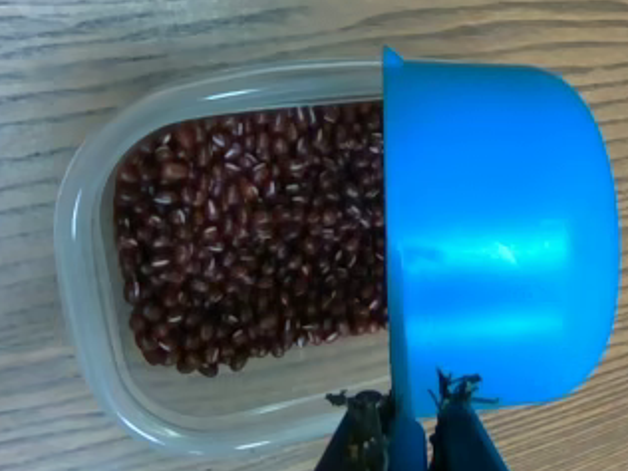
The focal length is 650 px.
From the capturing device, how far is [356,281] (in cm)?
25.4

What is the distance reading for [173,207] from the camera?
223 millimetres

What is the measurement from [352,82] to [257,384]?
0.148 metres

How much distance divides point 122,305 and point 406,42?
151 millimetres

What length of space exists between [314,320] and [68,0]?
0.471 ft

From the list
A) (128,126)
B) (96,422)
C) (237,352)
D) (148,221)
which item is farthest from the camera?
(96,422)

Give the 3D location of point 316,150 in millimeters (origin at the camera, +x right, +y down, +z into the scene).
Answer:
(2, -31, 235)

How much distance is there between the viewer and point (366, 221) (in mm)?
249

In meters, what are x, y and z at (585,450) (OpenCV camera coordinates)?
(0.152, 0.121, 0.349)

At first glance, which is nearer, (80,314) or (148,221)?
(80,314)

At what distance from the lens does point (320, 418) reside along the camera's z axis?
223 mm

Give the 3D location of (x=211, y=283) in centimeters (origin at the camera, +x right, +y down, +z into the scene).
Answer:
(-3.4, 1.6, 23.7)

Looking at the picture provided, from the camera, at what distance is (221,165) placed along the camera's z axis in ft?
0.738

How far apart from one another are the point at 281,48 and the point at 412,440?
8.10 inches

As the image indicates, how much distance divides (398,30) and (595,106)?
0.110m

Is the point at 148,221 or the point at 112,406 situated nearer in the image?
the point at 112,406

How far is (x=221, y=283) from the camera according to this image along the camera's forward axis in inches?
9.39

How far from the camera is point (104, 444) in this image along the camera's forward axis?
0.279 m

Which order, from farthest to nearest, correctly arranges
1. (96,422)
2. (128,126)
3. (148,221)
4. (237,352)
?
(96,422)
(237,352)
(148,221)
(128,126)

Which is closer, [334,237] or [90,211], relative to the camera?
[90,211]

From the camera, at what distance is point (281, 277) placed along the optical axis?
0.812 feet

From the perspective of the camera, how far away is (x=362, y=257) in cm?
25.3

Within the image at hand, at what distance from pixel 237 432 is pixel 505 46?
0.638 feet
